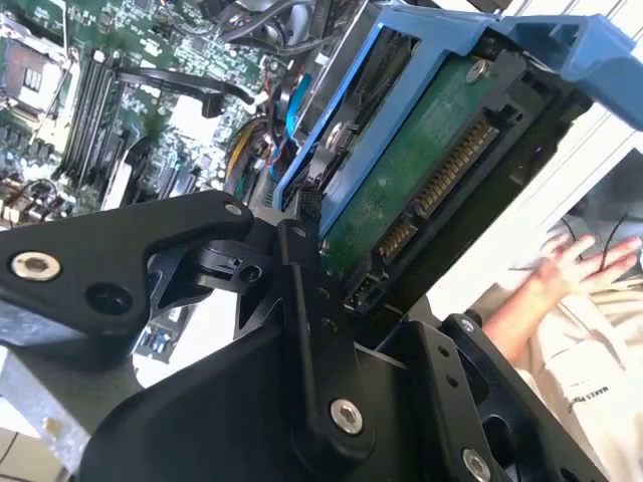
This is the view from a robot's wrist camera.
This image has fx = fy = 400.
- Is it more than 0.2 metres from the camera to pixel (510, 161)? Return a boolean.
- False
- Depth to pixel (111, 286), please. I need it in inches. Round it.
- About 3 inches
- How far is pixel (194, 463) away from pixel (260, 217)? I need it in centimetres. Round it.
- About 8 centimetres
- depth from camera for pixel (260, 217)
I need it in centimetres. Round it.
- About 12 centimetres
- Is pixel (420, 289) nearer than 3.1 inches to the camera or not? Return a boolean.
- False
